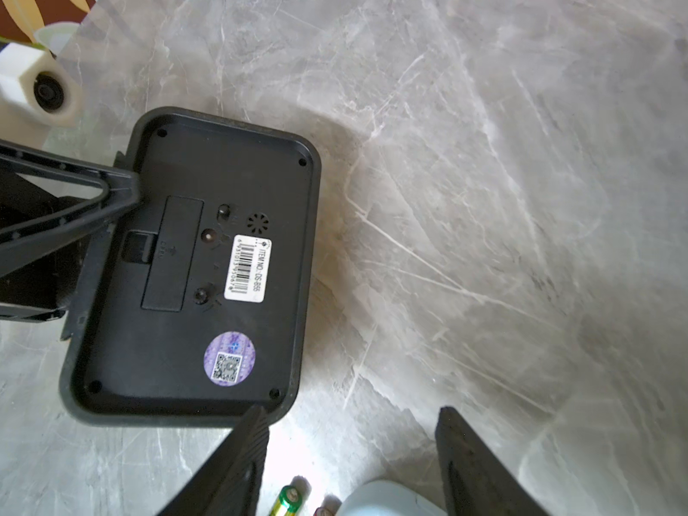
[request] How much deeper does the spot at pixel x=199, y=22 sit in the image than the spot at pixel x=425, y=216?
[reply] 12.6 centimetres
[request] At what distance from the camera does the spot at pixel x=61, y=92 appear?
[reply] 18.7 centimetres
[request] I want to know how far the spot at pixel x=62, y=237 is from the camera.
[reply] 12.8 centimetres
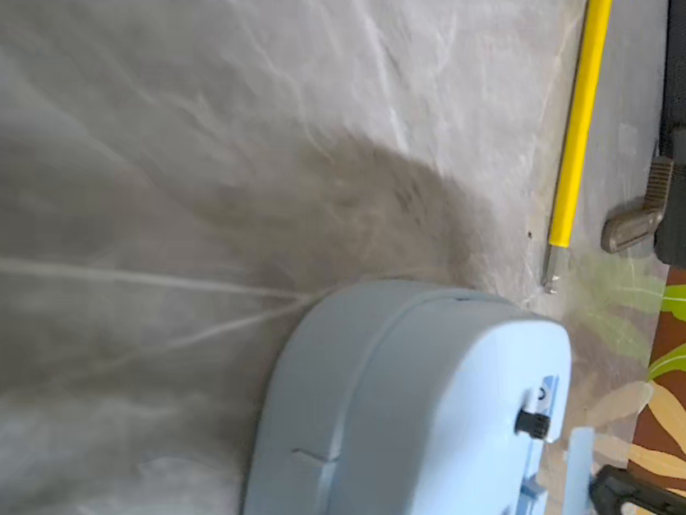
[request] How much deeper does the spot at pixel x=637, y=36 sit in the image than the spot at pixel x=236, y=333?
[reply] 17.4 centimetres
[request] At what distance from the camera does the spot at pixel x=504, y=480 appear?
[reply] 12.4 centimetres
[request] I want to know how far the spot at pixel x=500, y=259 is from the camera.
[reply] 19.7 centimetres
